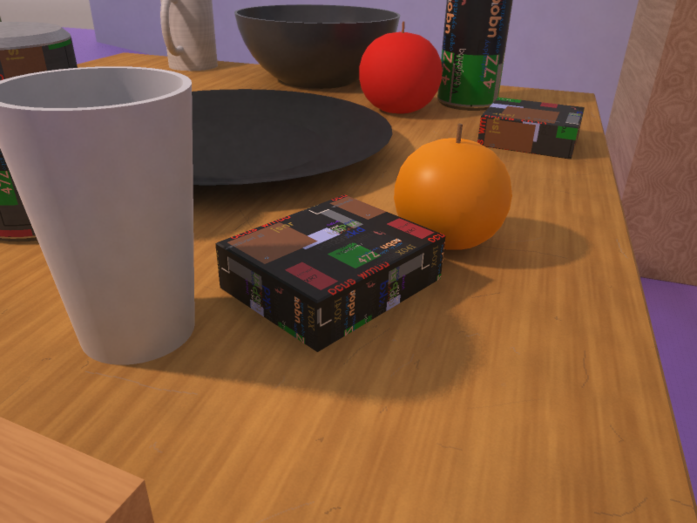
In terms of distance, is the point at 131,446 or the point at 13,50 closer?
the point at 131,446

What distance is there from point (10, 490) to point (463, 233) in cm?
23.2

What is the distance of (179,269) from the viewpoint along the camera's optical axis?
9.02 inches

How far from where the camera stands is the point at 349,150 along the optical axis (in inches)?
17.58

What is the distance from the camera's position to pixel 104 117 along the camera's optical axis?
0.588 ft

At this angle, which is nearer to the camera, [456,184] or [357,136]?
[456,184]

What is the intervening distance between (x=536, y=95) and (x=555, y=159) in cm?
23.5

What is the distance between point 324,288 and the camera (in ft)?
0.79

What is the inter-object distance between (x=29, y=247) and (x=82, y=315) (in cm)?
12.9

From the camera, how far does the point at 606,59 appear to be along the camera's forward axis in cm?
222.6

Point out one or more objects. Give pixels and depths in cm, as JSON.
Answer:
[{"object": "cup", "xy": [109, 200], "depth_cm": 19.4}, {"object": "bowl", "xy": [313, 43], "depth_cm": 60.9}]

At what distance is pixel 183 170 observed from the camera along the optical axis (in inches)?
8.38

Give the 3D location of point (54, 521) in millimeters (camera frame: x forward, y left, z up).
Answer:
(121, 62, -55)

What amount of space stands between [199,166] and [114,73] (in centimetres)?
20.0

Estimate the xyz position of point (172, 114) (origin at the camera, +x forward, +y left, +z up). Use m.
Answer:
(0.197, 0.061, 0.051)

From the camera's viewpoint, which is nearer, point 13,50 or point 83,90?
point 83,90

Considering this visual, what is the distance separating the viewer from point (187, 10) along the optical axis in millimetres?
722

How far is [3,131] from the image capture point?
184mm
